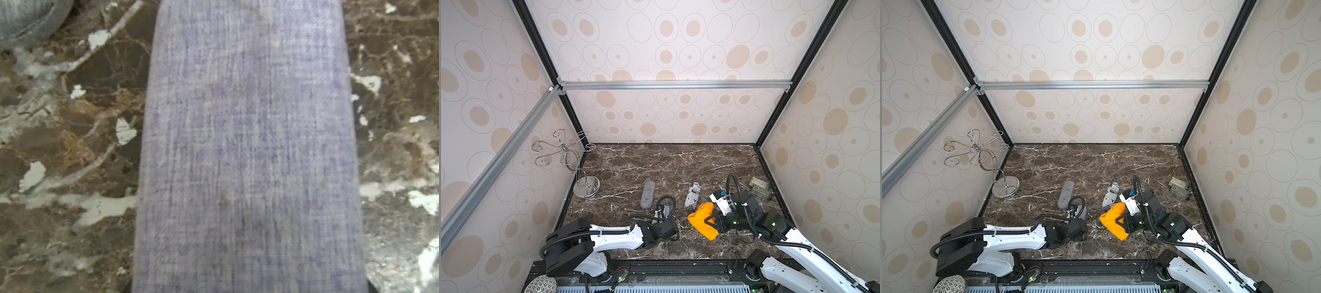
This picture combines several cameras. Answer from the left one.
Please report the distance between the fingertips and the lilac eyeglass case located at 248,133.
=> 5.3 centimetres
